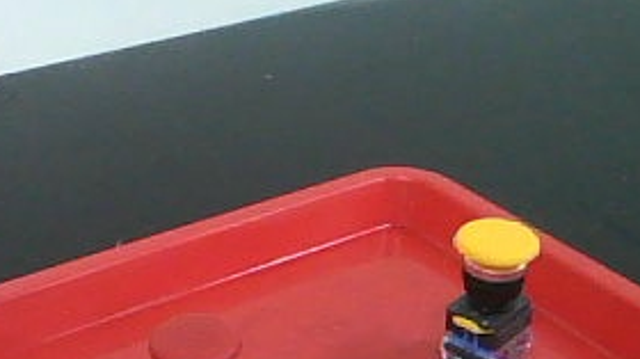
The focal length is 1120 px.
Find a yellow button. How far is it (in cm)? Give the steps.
Pixel: (494, 243)
Edges: (453, 244), (538, 244)
Apparent size = 538 - 453 = 85 px
Actual size: about 3.8 cm
Depth = focal length * actual size / apparent size = 1120 * 3.8 / 85 = 50.1 cm
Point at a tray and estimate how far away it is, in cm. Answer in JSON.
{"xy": [332, 277], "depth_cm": 64.4}
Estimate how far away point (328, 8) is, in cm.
106.8
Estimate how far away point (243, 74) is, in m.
0.927
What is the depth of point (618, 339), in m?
0.566
